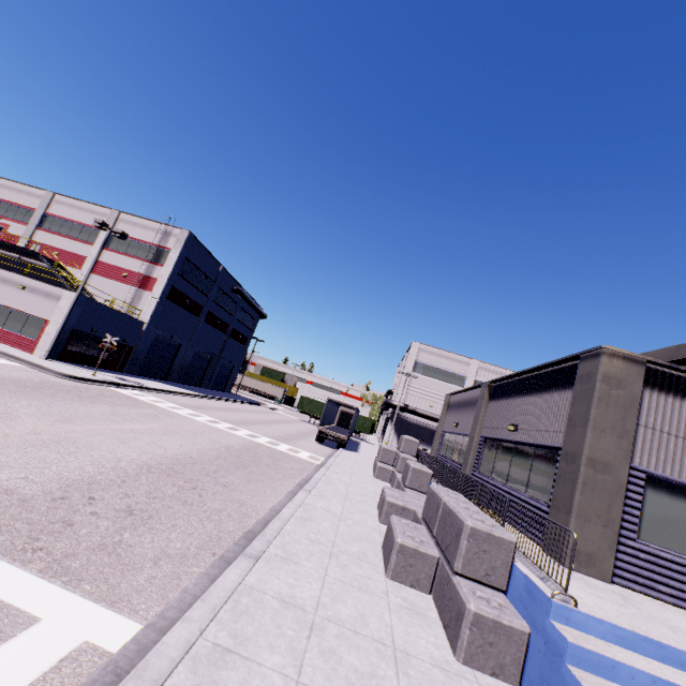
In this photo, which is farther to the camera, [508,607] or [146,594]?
[508,607]

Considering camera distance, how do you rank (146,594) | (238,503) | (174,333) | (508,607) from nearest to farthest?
(146,594) → (508,607) → (238,503) → (174,333)

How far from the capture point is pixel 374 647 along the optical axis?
493 cm

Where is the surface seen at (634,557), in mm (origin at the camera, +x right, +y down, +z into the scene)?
(6307, 4658, 7434)

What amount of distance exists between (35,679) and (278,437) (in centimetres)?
2221

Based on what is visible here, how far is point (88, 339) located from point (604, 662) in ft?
107

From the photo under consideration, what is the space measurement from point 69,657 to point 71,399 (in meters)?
14.8

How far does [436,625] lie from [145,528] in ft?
18.6

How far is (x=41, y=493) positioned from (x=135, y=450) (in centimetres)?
463

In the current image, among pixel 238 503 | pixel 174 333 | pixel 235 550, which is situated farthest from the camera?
pixel 174 333

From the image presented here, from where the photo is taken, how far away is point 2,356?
19781 millimetres

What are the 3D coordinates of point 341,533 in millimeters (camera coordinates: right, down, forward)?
(-43, 5044, 9094)

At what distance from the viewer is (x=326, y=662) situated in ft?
14.2

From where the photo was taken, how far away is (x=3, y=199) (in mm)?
36594

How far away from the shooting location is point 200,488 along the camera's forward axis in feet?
31.8

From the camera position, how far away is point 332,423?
42.6 m

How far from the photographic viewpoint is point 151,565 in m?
5.54

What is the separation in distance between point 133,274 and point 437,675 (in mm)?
37919

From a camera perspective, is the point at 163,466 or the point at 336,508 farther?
the point at 336,508

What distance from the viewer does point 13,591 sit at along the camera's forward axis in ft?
13.6

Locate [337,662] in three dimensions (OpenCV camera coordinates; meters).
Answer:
(-0.08, 4.09, 4.39)

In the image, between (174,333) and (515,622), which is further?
(174,333)

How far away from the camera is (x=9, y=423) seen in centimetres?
966
